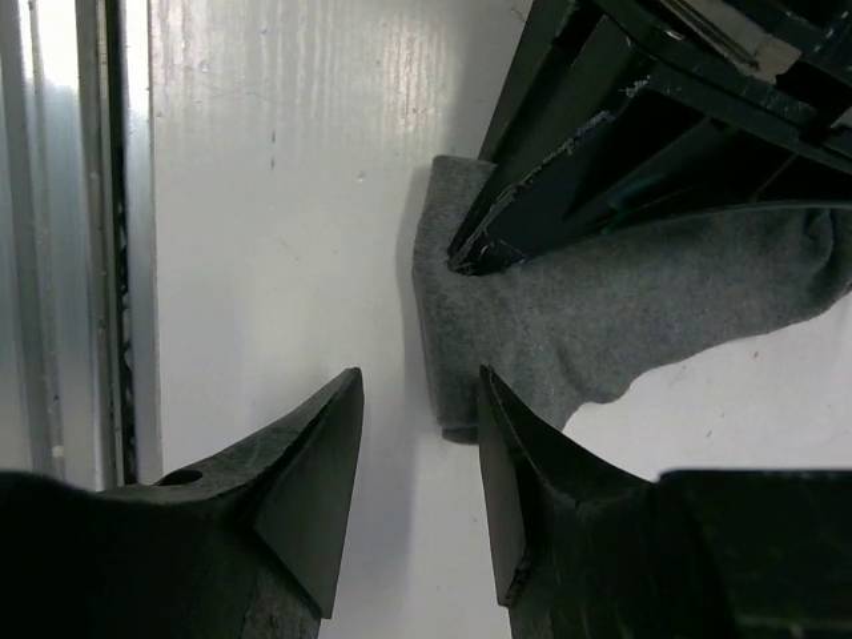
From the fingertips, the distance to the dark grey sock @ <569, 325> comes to 7 centimeters.
